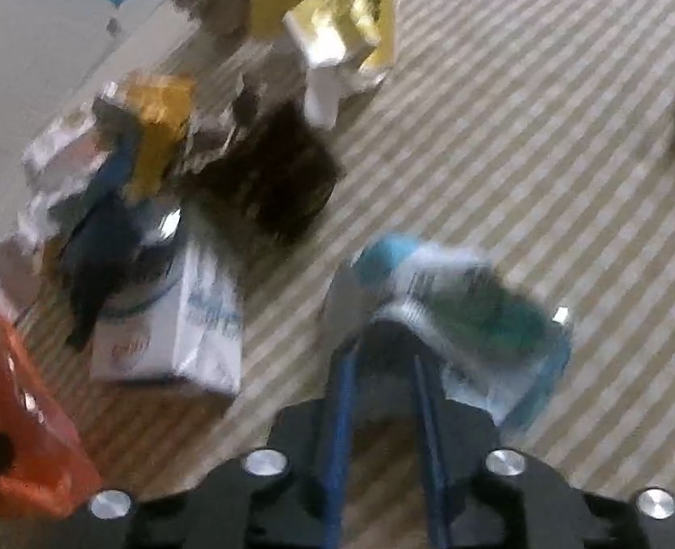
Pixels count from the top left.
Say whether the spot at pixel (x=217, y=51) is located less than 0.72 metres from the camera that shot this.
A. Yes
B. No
A. Yes
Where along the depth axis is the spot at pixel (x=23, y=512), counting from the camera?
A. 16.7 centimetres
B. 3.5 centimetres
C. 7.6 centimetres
A. 16.7 centimetres
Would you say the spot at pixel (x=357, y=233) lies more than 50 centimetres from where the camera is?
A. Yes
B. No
B. No
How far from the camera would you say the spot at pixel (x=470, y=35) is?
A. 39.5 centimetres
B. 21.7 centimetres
B. 21.7 centimetres
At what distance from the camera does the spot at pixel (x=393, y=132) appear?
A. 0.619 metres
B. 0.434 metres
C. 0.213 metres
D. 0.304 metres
C. 0.213 metres
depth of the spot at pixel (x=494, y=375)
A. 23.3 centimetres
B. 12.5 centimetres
B. 12.5 centimetres
